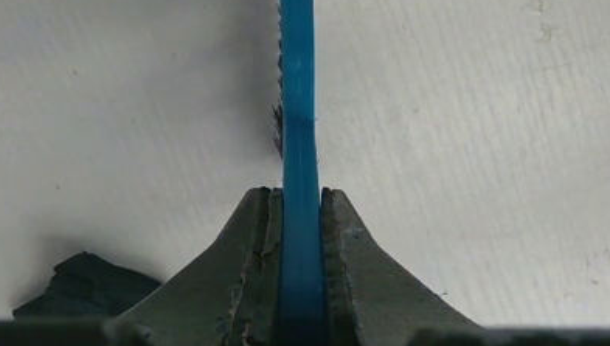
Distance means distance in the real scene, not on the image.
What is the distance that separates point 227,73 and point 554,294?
176 mm

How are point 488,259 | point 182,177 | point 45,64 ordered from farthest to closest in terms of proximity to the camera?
1. point 488,259
2. point 182,177
3. point 45,64

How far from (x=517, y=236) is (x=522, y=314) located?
0.131ft

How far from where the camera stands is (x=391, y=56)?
0.843 ft

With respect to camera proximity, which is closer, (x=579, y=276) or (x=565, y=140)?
(x=565, y=140)

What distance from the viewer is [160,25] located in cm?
24.7

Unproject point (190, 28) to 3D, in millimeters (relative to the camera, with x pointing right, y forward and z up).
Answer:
(-42, 248, 54)

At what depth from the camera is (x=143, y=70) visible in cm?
25.3

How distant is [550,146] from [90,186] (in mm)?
187

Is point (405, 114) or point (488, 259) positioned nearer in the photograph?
point (405, 114)

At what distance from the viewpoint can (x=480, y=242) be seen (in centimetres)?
29.2

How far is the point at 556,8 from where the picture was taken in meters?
0.25

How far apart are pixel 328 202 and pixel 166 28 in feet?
0.46

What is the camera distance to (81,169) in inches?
10.47

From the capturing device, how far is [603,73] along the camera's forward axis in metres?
0.27

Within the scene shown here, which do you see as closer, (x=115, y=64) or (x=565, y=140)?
(x=115, y=64)

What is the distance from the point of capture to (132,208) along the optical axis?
27.4cm

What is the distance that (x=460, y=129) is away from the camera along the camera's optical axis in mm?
271

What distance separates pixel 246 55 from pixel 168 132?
0.04 meters

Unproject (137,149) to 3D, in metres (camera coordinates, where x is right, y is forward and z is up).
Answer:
(-0.064, 0.265, 0.009)

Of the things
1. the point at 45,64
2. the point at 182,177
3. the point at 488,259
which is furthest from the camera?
the point at 488,259

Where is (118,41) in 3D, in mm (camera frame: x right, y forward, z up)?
(-68, 248, 49)
